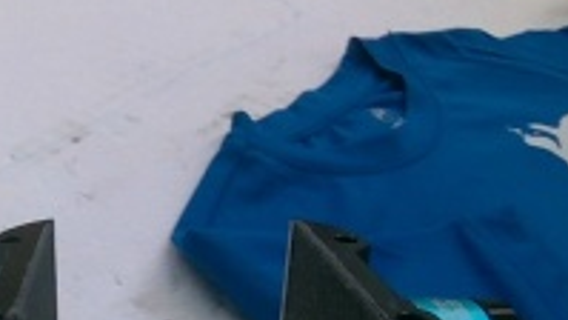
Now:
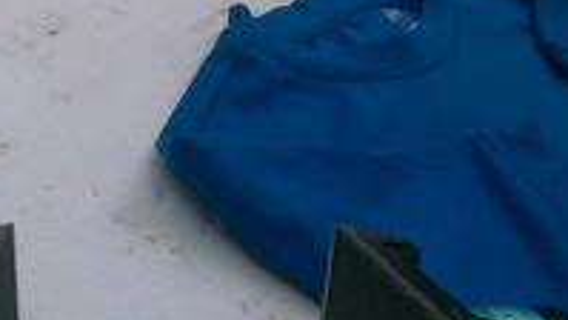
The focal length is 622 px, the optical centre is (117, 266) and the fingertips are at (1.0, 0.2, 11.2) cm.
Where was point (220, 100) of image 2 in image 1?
[226, 196]
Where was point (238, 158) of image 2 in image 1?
[244, 248]
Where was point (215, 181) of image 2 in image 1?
[224, 270]
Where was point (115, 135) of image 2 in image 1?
[134, 230]
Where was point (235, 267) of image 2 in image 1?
out of view
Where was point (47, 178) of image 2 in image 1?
[75, 269]
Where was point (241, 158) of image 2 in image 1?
[247, 248]
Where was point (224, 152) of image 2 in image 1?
[231, 243]
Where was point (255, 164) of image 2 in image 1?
[260, 253]
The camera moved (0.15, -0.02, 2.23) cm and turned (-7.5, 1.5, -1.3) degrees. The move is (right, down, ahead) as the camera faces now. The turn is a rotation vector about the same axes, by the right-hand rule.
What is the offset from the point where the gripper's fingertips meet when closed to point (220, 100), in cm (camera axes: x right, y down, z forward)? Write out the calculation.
In image 1: (226, 196)
Lens distortion: small, but the parallax is too slight for a reliable depth
Estimated depth ≈ 21.4 cm
Right of the camera = (x - centre x) × depth / focal length = (220 - 117) × 21.4 / 622 = 3.5 cm
Down from the camera = (y - centre y) × depth / focal length = (100 - 266) × 21.4 / 622 = -5.7 cm
Offset = (right, down, depth) - fingertips = (3.5, -5.7, 21.4) - (1.0, 0.2, 11.2) = (2.5, -5.9, 10.2) cm
Between the fingers? no
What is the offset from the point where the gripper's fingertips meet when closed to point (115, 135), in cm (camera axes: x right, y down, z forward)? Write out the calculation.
In image 1: (134, 230)
Lens distortion: small
With the camera's turn undone = (134, 230) rotated by (7.5, -1.5, 1.3) degrees = (120, 147)
Parallax in y = 147 - 135 = 12 px
Pixels from centre = 147 - 266 = -119 px
Depth = (focal length × move down - pixels from centre × move ahead) / parallax = (622 × (-0.02) - (-119) × 2.23) / 12 = (-12.44 - (-265.37)) / 12 = 252.93 / 12 = 21.1 cm
Right of the camera = (x - centre x) × depth / focal length = (115 - 117) × 21.1 / 622 = -0.1 cm
Down from the camera = (y - centre y) × depth / focal length = (135 - 266) × 21.1 / 622 = -4.4 cm
Offset = (right, down, depth) - fingertips = (-0.1, -4.4, 21.1) - (1.0, 0.2, 11.2) = (-1.1, -4.6, 9.9) cm
Between the fingers? no
